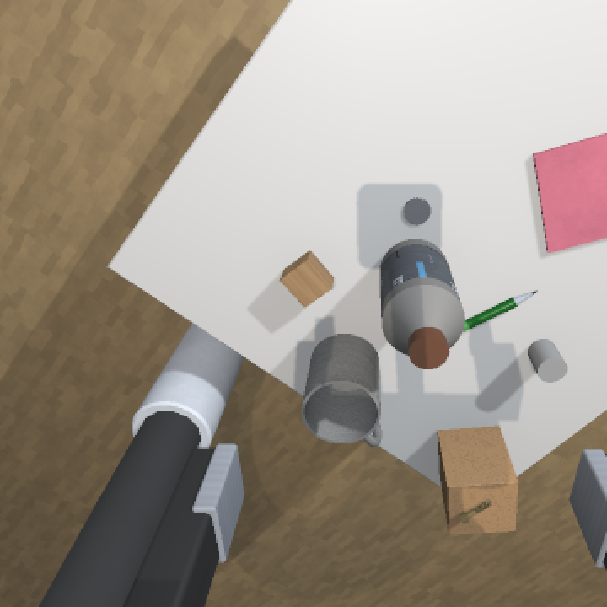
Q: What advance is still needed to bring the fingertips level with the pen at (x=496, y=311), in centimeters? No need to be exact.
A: roughly 36 cm
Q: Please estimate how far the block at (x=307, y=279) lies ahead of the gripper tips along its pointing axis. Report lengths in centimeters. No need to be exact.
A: roughly 34 cm
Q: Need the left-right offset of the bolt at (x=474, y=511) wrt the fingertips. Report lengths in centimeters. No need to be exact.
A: right by 9 cm
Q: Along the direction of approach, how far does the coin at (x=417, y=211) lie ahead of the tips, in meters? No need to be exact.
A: roughly 0.37 m
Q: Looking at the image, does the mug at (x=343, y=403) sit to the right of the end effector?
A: no
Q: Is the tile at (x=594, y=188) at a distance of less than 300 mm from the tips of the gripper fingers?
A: no
